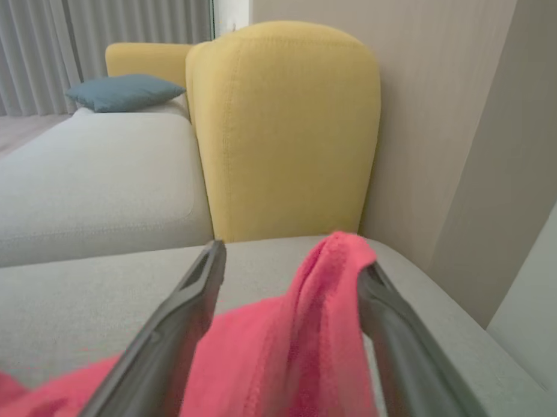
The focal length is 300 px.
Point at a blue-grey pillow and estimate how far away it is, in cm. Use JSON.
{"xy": [124, 93], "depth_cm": 143.3}
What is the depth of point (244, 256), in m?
0.423
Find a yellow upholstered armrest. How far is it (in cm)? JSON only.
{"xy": [152, 59], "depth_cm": 235.5}
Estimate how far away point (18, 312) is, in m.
0.300
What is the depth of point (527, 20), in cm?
32.4
